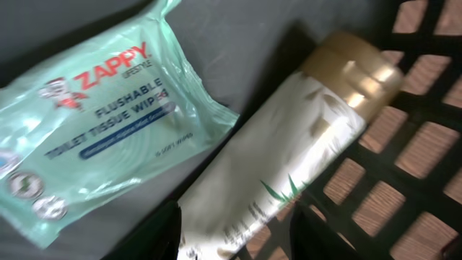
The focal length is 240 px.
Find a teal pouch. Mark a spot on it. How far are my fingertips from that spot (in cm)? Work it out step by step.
Where the fingertips would meet: pixel (230, 213), depth ≈ 9.5 cm
Teal pouch: pixel (111, 114), depth ≈ 11.4 cm
Ahead = object depth - fingertip depth = 11.4 - 9.5 = 1.9 cm
Right of the fingertips ≈ -5.9 cm
Down from the fingertips ≈ -4.2 cm
Straight-line distance = √(ahead² + right² + down²) = √(1.9² + (-5.9)² + (-4.2)²) = 7.5 cm
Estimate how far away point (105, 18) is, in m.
0.118
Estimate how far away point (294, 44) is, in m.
0.151
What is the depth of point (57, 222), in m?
0.123
